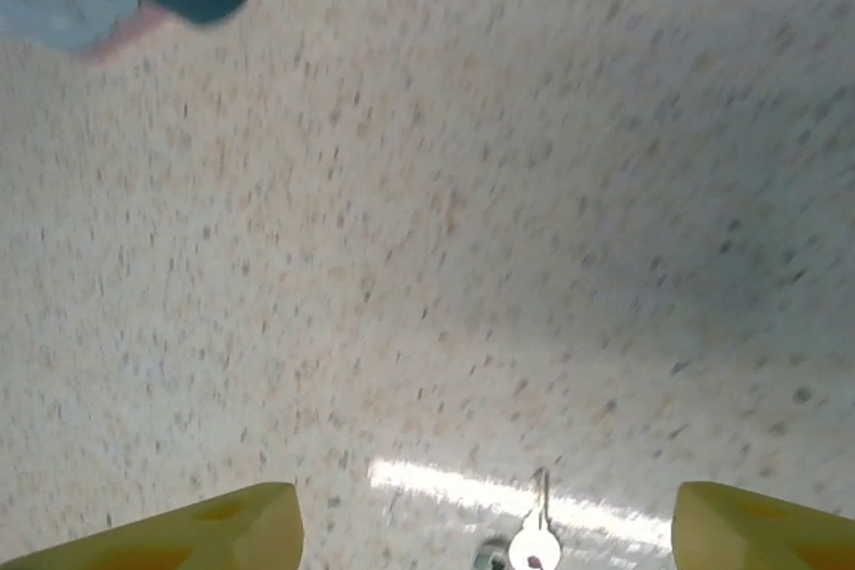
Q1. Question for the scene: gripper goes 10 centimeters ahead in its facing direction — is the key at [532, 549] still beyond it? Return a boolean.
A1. False

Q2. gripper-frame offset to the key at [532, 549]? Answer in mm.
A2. Move the gripper 14 millimeters to the right, 68 millimeters down and 50 millimeters forward.

